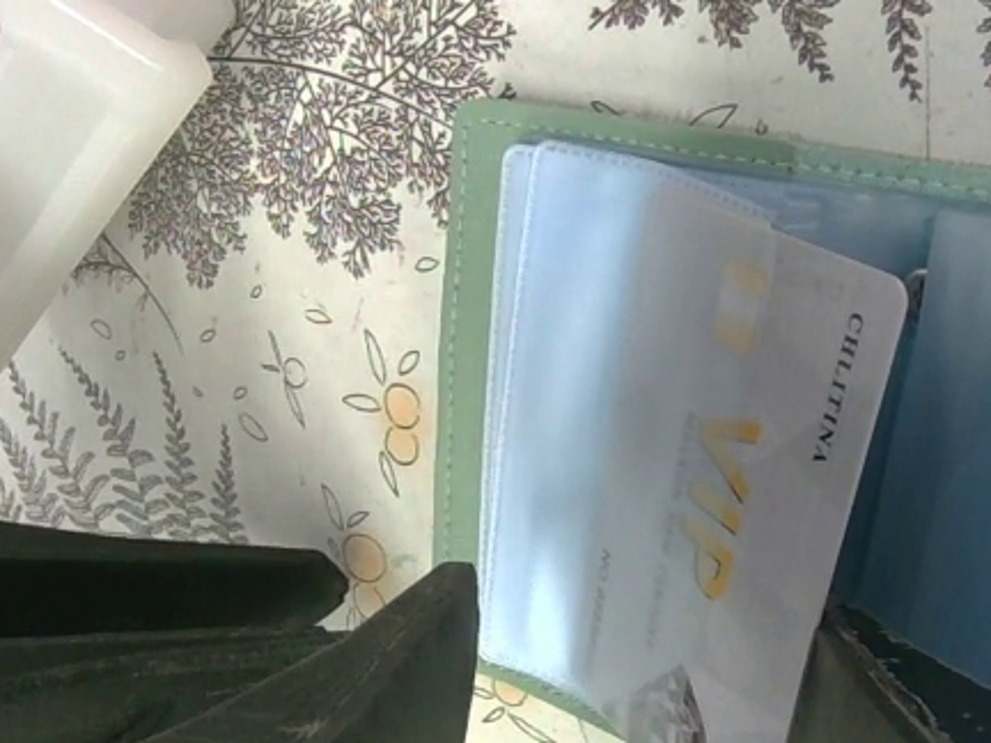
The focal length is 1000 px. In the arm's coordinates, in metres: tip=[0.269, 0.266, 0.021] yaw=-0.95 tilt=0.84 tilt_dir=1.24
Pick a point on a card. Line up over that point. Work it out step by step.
Card: pixel (760, 322)
Going straight down, the gripper lands at: (631, 588)
Offset right in the image: about 0.025 m
Offset up in the image: about 0.041 m
Image right, in the arm's axes = (cos(yaw), sin(yaw)) = (cos(-0.95), sin(-0.95)) = (0.582, -0.813)
Image up, in the arm's axes = (-sin(yaw), cos(yaw)) = (0.813, 0.582)
Move = offset right * image right + offset up * image up = 0.025 * (0.582, -0.813) + 0.041 * (0.813, 0.582) = (0.048, 0.004) m
Target = tip + move = (0.269, 0.266) + (0.048, 0.004) = (0.317, 0.270) m
Distance to move = sqrt(0.048^2 + 0.004^2) = 0.048 m
Already lined up (within 0.02 m)? 0.048 >= 0.02, so no
